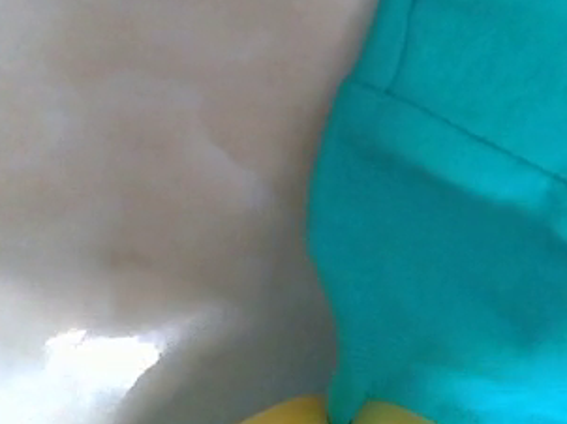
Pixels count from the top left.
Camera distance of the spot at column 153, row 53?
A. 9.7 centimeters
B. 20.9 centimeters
A.
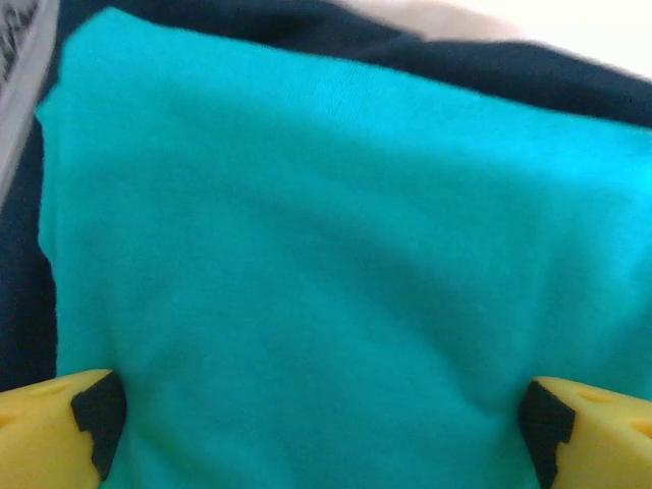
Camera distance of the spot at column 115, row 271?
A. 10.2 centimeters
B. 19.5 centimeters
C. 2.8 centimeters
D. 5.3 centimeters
A.
